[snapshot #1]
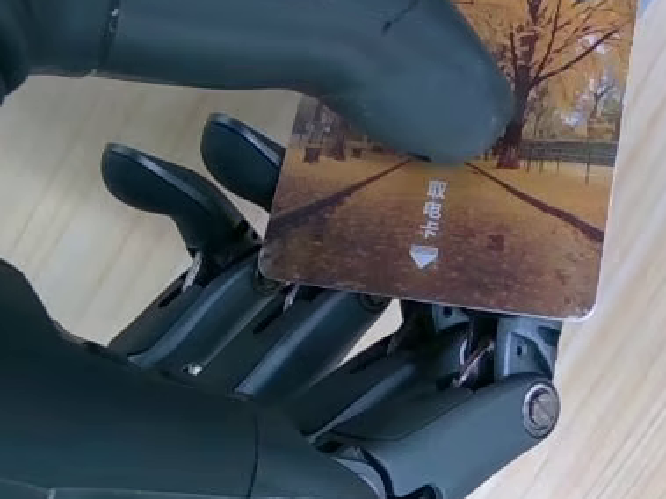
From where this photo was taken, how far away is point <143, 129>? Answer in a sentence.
It's 20.7 centimetres away.
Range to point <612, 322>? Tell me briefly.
About 22.2 centimetres from the camera.
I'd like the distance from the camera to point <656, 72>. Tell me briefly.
Looks like 20.7 centimetres.
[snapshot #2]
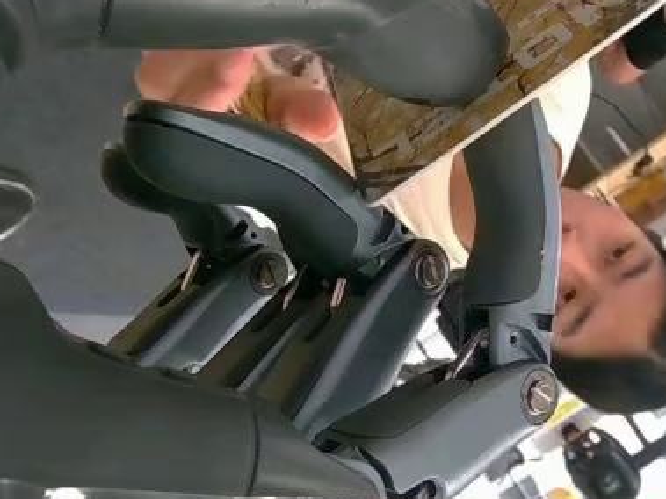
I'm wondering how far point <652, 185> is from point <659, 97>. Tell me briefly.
Somewhere around 39.9 centimetres.
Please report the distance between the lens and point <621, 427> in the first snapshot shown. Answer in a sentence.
The depth is 22.9 centimetres.
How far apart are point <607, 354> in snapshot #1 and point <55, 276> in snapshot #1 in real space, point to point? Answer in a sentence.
My estimate is 15.7 centimetres.
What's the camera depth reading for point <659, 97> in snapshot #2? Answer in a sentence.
It's roughly 237.6 centimetres from the lens.
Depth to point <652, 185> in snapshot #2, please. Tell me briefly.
Roughly 265.1 centimetres.
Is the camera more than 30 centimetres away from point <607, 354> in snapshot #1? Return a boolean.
False
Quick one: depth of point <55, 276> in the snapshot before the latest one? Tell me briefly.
21.5 centimetres from the camera.
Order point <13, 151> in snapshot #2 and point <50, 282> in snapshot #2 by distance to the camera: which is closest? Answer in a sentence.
That would be point <13, 151> in snapshot #2.
